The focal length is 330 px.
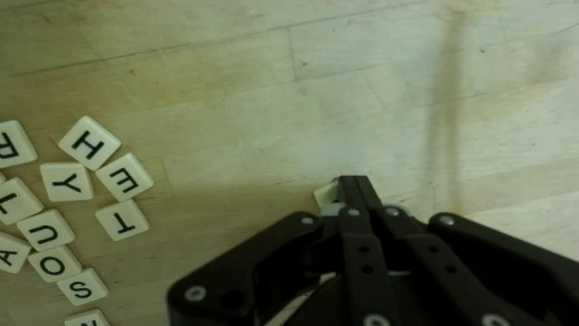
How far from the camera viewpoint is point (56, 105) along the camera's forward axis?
0.143 m

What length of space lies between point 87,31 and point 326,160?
0.382 ft

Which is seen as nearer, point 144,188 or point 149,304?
point 144,188

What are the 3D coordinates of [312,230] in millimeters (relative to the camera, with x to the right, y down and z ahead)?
(8, 23, 115)

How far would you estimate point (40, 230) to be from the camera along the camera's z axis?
0.526ft

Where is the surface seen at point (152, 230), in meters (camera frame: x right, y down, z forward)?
(-0.071, 0.035, 0.172)

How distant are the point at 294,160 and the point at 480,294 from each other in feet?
0.340

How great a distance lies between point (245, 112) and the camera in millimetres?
153

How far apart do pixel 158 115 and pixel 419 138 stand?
126 millimetres

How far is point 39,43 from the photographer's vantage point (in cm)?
13.3

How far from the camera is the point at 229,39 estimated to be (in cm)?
14.0

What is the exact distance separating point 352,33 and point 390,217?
80mm

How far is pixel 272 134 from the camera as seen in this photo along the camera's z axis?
159 millimetres

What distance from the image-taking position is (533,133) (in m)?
0.175

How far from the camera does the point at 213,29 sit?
138 mm

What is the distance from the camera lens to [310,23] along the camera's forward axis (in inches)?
5.56

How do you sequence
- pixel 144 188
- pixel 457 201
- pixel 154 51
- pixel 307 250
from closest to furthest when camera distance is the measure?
pixel 307 250, pixel 154 51, pixel 144 188, pixel 457 201

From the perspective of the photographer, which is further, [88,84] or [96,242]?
[96,242]

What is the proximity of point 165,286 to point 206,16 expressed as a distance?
0.143 metres

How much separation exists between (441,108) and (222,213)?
122 mm

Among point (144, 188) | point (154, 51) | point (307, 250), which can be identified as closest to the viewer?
point (307, 250)

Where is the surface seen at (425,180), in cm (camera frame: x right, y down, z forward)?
(7.3, 1.0, 17.9)

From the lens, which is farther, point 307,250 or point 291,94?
point 291,94
